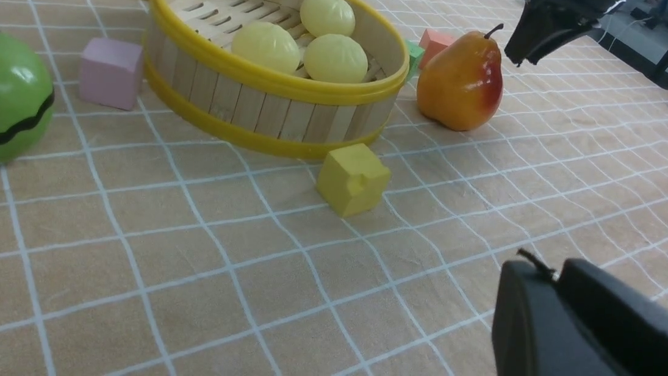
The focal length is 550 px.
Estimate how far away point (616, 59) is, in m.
0.94
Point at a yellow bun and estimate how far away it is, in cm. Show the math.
Position in the image: (264, 44)
Edges: (235, 33), (299, 56)
Apparent size = √((299 − 235)² + (56 − 33)²) = 68 px
Actual size ≈ 5.3 cm
Depth = focal length × actual size / apparent size = 550 × 5.3 / 68 = 42.9 cm
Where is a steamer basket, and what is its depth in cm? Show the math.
Position in the image: (285, 115)
Edges: (151, 13), (392, 105)
Apparent size = √((392 − 151)² + (105 − 13)²) = 258 px
Actual size ≈ 19.7 cm
Depth = focal length × actual size / apparent size = 550 × 19.7 / 258 = 42.0 cm
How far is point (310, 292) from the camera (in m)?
0.32
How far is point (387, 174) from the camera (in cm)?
38.5
